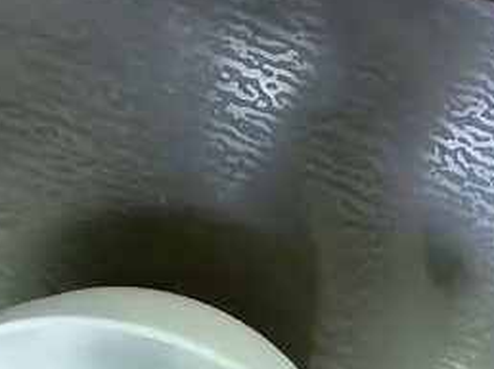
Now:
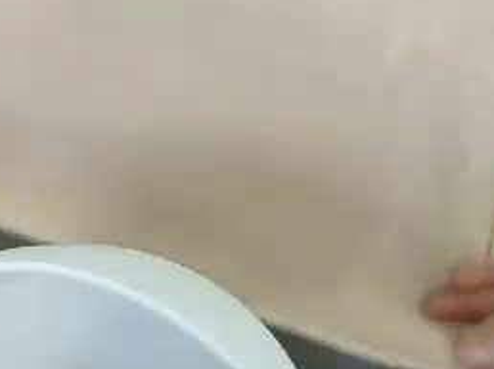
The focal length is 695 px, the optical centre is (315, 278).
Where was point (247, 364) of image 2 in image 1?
moved
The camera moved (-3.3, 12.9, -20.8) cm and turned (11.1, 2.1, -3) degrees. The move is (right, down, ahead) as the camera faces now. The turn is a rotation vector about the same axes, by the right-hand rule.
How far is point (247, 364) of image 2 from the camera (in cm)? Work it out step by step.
Match in image 1: it moved, so can't triangulate
Depth by eye ≈ 12.6 cm
